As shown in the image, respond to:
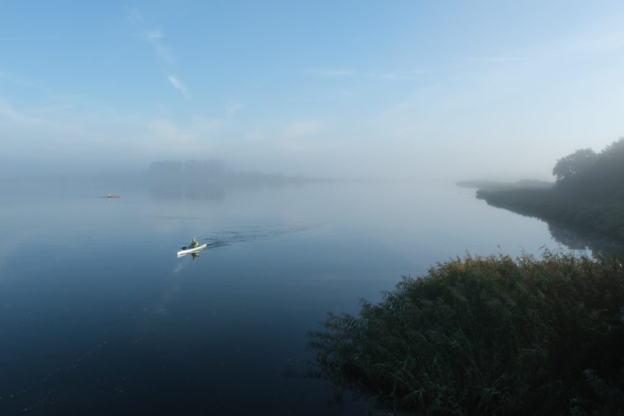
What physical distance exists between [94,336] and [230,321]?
543 centimetres

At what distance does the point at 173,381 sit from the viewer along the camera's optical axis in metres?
12.2

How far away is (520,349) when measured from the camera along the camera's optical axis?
10.5 meters

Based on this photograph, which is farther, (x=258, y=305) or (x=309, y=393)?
(x=258, y=305)

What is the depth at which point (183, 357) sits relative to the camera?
1377 cm

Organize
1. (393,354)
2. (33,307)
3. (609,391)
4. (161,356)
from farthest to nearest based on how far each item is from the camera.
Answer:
(33,307), (161,356), (393,354), (609,391)

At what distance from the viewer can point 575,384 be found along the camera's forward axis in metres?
9.52

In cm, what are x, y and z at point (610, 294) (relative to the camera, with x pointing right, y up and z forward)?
(953, -277, 1210)

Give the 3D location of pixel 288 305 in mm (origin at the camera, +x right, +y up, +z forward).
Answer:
(-1190, -4944, 19203)

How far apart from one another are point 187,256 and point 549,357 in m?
25.2

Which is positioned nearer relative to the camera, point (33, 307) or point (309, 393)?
point (309, 393)

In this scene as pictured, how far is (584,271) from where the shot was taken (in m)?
14.0

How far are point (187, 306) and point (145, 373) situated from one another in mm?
6391

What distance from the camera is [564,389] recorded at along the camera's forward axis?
370 inches

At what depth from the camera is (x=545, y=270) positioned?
14.1 meters

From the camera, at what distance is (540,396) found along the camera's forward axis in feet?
31.3

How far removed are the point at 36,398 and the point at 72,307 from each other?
26.6ft

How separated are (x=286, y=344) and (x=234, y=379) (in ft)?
9.48

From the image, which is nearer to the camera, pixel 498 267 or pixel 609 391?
pixel 609 391

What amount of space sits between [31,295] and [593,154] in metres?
82.6

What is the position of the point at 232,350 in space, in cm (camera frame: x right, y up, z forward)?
(-301, -539, 1431)

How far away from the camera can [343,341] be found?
44.4 ft

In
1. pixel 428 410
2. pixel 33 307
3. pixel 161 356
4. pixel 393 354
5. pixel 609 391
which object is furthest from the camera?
pixel 33 307
